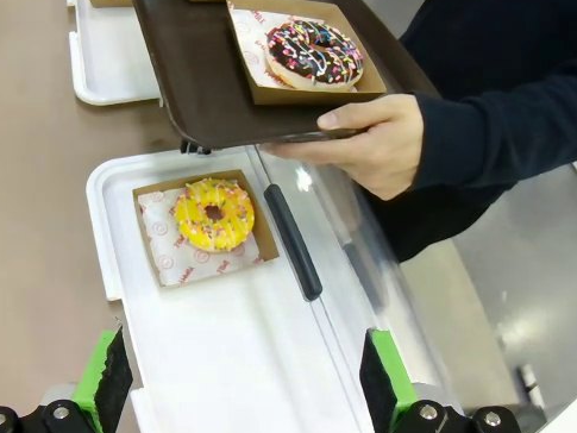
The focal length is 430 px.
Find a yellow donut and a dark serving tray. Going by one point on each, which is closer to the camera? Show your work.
Yellow donut: pixel (213, 211), depth ≈ 50.6 cm
Dark serving tray: pixel (189, 36), depth ≈ 40.0 cm
Depths: 40.0 < 50.6
Closer to the camera: dark serving tray
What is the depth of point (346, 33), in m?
0.42
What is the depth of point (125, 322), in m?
0.45
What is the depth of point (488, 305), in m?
1.64
